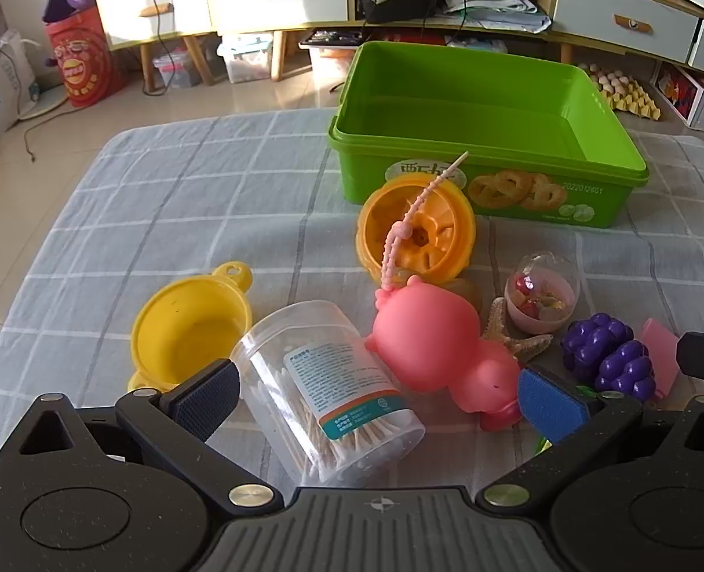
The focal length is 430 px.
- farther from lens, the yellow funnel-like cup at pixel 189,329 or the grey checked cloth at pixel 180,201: grey checked cloth
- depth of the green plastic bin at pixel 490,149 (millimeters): 281
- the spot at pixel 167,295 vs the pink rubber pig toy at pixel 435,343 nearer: pink rubber pig toy at pixel 435,343
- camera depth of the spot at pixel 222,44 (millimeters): 1115
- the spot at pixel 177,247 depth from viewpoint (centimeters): 33.2
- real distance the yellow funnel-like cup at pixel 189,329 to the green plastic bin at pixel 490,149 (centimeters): 24.0
